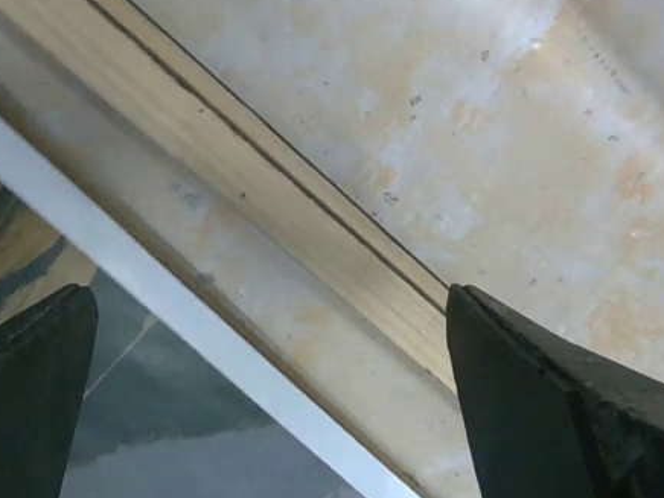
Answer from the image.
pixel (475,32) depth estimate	17.9 centimeters
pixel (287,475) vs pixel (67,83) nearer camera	Pixel (67,83)
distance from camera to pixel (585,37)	18.5 centimeters
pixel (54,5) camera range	15.7 centimeters
